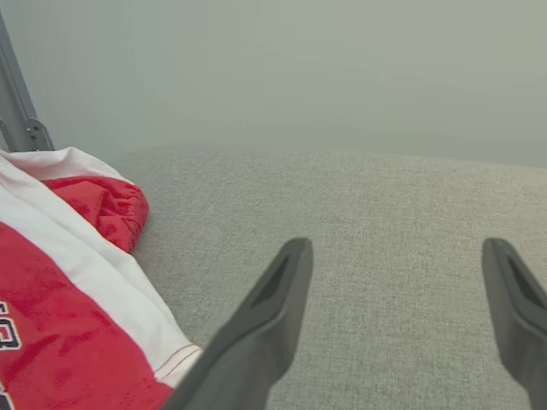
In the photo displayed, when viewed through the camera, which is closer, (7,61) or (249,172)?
(249,172)

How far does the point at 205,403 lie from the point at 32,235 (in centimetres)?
20.4

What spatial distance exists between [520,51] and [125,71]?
0.621 m

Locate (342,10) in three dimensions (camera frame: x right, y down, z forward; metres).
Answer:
(0.100, -0.279, 0.620)

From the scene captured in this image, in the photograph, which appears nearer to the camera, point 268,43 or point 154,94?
point 268,43

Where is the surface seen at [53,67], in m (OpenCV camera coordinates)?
(-0.351, -0.226, 0.808)

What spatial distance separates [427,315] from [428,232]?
8.1 cm

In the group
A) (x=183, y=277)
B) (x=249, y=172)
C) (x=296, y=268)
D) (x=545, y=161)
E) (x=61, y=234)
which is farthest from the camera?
(x=545, y=161)

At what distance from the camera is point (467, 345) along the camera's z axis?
0.662ft

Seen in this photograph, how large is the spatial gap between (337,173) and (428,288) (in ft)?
0.539

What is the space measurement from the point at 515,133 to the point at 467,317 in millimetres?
528

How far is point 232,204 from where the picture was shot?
0.344 m

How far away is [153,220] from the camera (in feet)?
1.104

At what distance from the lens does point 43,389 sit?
204 mm

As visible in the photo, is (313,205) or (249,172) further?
(249,172)

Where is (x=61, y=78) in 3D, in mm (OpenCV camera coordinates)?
(-343, -210, 816)

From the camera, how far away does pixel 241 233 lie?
1.010ft

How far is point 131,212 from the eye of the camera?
0.304m

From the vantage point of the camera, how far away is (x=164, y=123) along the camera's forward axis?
806mm

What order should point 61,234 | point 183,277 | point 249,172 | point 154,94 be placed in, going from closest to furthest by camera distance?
point 61,234
point 183,277
point 249,172
point 154,94

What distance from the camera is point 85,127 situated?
2.815 feet

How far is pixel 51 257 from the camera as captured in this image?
0.788 ft

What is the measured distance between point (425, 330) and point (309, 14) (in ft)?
1.794
